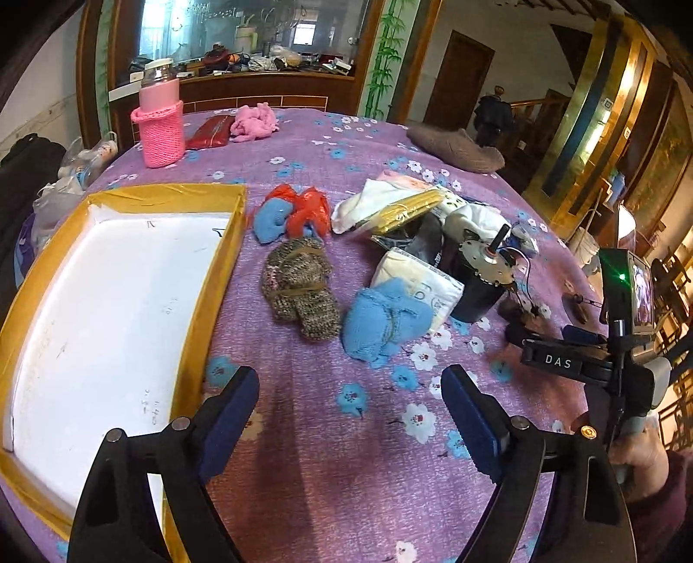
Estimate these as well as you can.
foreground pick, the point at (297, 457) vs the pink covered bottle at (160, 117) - The point at (297, 457)
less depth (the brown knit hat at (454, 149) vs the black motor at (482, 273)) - The black motor
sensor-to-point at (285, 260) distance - 20.1 centimeters
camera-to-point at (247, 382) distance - 10.0 centimeters
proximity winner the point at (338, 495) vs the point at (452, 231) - The point at (338, 495)
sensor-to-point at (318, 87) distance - 90.5 centimeters
